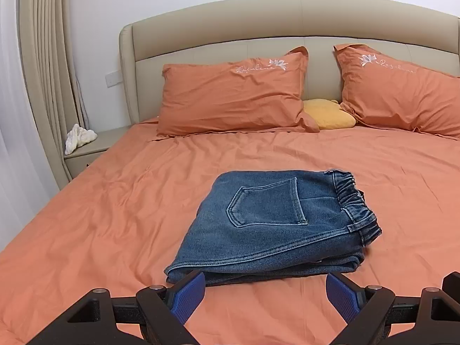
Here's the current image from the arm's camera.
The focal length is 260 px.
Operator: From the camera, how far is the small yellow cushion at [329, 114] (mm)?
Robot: 1001 millimetres
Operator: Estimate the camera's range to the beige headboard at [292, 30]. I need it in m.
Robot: 1.050 metres
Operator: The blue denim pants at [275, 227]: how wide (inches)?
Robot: 12.5 inches
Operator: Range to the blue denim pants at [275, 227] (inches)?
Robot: 16.5 inches
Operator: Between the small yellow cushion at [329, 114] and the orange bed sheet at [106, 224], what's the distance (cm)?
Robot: 90.3 centimetres
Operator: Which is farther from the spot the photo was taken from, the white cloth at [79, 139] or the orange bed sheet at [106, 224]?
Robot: The white cloth
